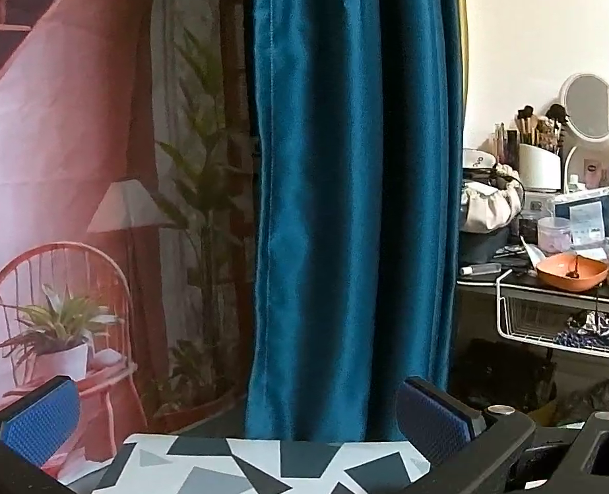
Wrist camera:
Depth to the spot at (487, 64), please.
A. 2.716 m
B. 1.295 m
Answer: B.
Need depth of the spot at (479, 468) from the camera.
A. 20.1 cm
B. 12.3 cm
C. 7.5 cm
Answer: C.
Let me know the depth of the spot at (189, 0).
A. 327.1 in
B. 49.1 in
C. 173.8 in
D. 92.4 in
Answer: B.
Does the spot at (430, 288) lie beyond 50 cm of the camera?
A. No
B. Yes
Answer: B.
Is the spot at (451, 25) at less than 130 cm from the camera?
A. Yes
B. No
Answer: A.
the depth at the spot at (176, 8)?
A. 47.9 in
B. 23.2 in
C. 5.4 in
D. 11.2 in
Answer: A.
